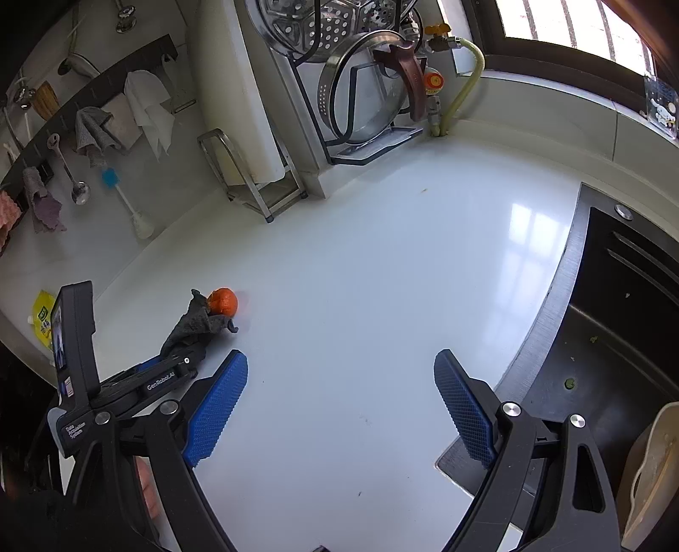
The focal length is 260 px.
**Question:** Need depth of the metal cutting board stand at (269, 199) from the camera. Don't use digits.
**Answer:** Three hundred seventy-nine millimetres

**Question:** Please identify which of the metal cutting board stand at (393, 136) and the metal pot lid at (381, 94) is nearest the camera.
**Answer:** The metal pot lid

